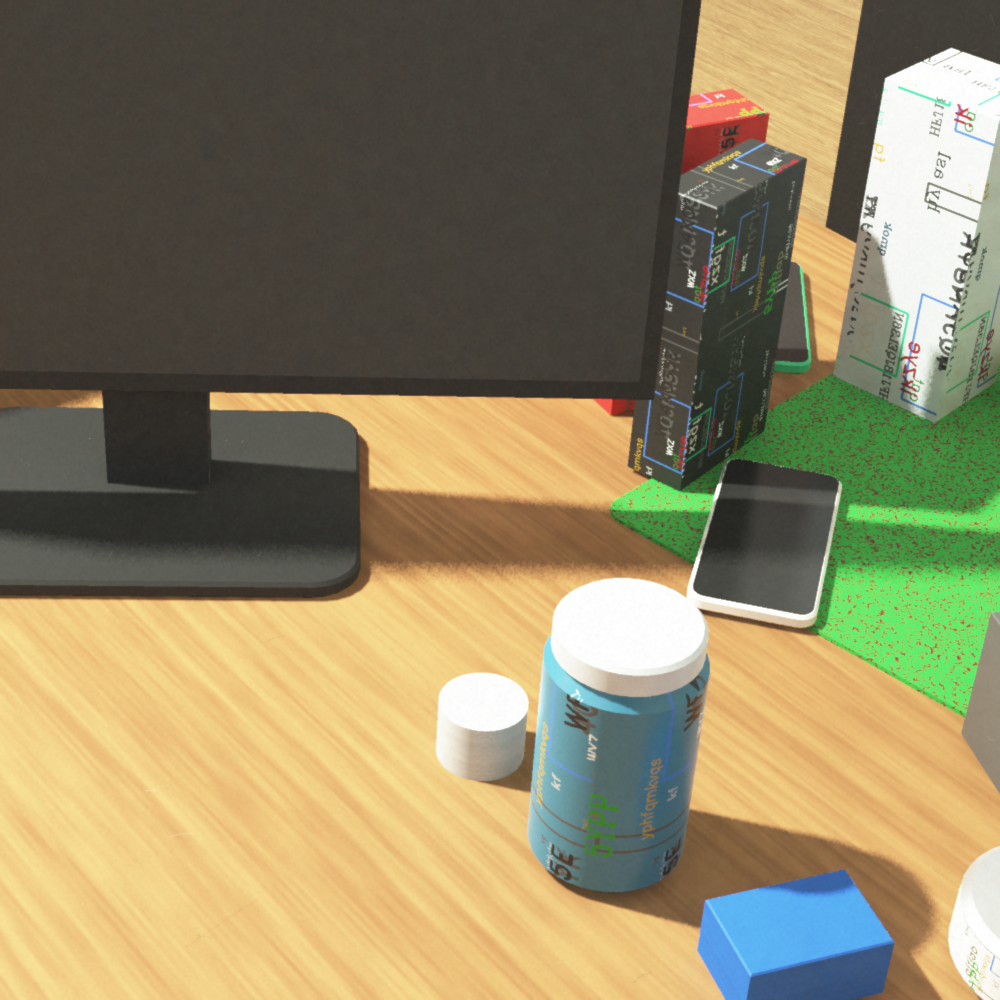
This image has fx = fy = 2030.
which farther the box seen at [929, 242] or the cylinder seen at [481, 726]	the box
farther from viewpoint the point at [255, 434] vs the point at [832, 242]	the point at [832, 242]
the box seen at [929, 242] distance from the point at [89, 536]	0.506 m
the phone seen at [766, 543] depth value	1.096 m
